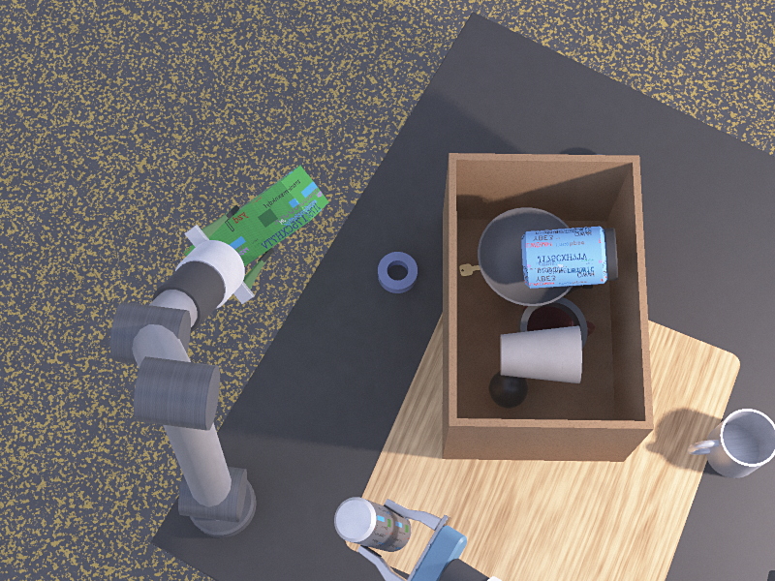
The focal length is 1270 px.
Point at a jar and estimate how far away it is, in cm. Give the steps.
Pixel: (570, 257)
Edges: (522, 260), (616, 254)
Apparent size = sqrt((616 - 522)^2 + (260 - 254)^2) = 94 px
Real size ≈ 12.4 cm
Distance = focal length * real size / apparent size = 1270 * 12.4 / 94 = 167.5 cm
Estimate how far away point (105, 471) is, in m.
2.664
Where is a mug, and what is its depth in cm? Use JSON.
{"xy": [740, 443], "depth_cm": 182.3}
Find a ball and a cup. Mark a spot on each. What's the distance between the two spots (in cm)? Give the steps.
Ball: at (508, 390), depth ≈ 179.3 cm
Cup: at (542, 354), depth ≈ 166.6 cm
Gap across the image ≈ 6.6 cm
Depth gap = 179.3 - 166.6 = 12.7 cm
Distance = sqrt(gap across the image^2 + depth gap^2) = sqrt(6.6^2 + 12.7^2) = 14.3 cm
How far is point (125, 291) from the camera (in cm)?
279.0
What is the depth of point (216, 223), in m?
1.699
